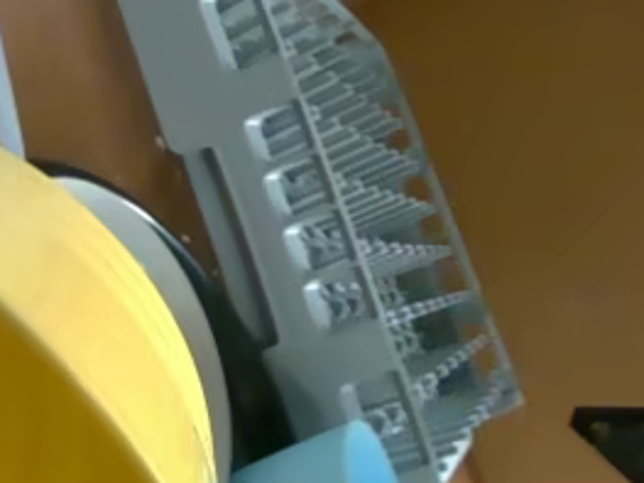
dist point 72,121 to point 525,312?
A) 29.8 inches B) 20.5 inches
-> A)
dist point 361,101 to point 522,452?
A) 9.9 inches B) 47.2 inches C) 103.3 inches D) 21.6 inches
-> D)
dist point 412,20 to point 530,368?
A) 72.0 inches B) 37.3 inches C) 138.7 inches D) 19.4 inches
-> D)
Camera-to-point 412,20 range?
A) 66.0 inches B) 99.1 inches C) 148.8 inches D) 44.0 inches
-> D)
Point 121,101 closer than point 361,101?
A) No B) Yes
-> B)
Point 522,452 nearer to the lens than point 72,121?
A) No B) Yes
-> A)
How far off is point 530,368 from whoever took this picture?
A) 42.2 inches B) 24.3 inches C) 14.0 inches D) 8.0 inches
-> A)
Is point 525,312 less than 59 inches away from where the picture was taken?
A) Yes B) No
-> A)
